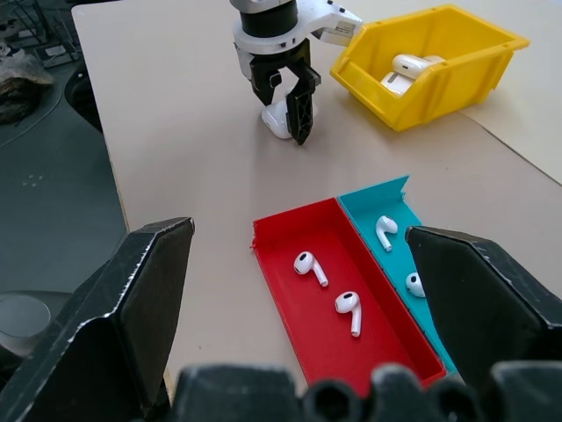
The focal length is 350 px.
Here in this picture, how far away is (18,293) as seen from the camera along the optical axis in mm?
403

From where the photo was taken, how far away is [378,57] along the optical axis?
41.5 centimetres

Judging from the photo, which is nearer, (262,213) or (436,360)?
(436,360)

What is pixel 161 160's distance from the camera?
354mm

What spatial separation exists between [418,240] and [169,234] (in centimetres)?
6.7

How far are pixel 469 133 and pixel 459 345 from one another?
362mm

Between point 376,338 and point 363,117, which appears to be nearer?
point 376,338

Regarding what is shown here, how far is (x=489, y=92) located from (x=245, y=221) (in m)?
0.324

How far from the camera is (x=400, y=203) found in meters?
0.310

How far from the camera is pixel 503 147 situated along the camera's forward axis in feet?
1.174

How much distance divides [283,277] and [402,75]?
29.8cm

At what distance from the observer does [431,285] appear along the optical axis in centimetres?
8.9

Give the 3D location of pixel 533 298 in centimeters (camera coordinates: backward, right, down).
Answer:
(-6.1, 4.6, 1.6)

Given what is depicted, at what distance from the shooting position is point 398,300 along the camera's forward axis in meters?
0.230

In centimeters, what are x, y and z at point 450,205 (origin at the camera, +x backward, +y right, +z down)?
(-30.9, 15.7, -0.5)

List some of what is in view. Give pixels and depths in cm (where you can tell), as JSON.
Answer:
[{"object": "earbuds", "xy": [309, 265], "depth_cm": 26.3}, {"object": "bin", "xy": [439, 58]}, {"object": "tray", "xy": [348, 302], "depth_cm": 24.2}]

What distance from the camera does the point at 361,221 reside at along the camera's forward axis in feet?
0.972

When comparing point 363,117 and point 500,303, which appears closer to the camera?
point 500,303
